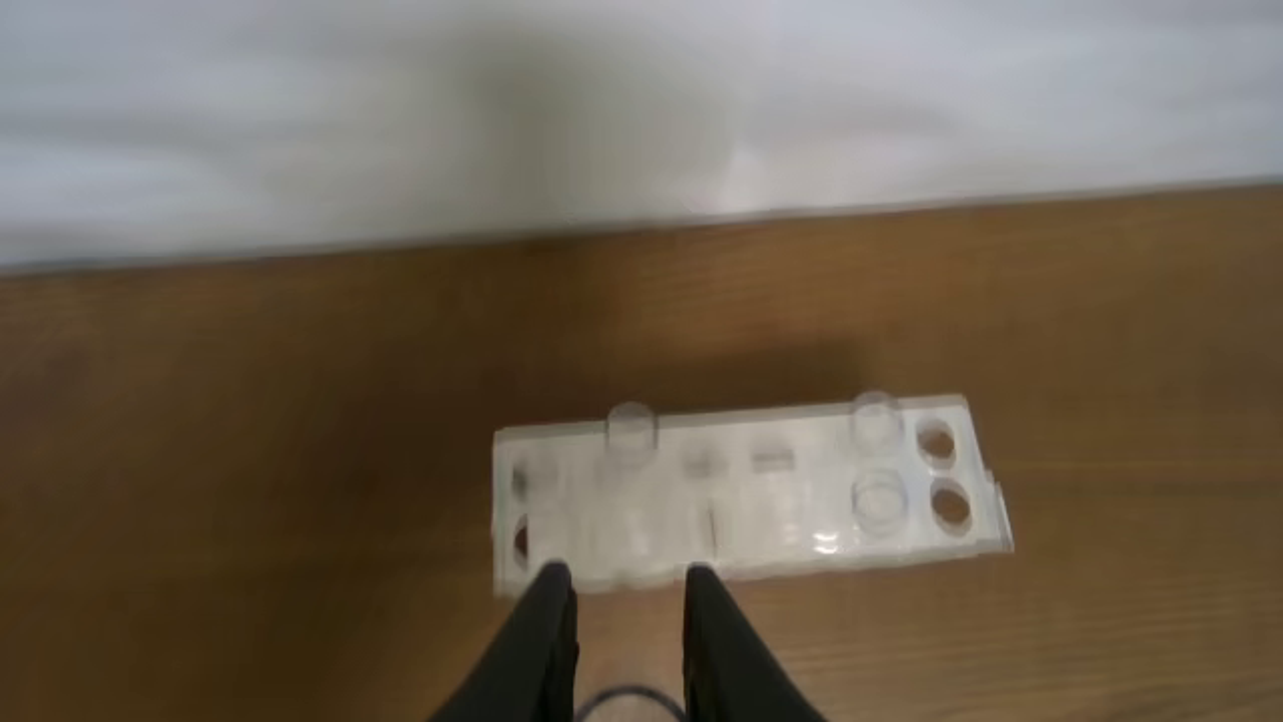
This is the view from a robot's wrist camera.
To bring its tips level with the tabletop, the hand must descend twenty-two centimetres.
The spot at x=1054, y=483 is zero centimetres above the tabletop.
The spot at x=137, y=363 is zero centimetres above the tabletop.
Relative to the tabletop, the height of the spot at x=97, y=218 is three centimetres.
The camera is thirty-two centimetres above the tabletop.
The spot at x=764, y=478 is nine centimetres above the tabletop.
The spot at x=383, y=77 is eleven centimetres above the tabletop.
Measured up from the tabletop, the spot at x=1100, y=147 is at four centimetres.
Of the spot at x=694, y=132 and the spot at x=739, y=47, the spot at x=739, y=47 is higher.
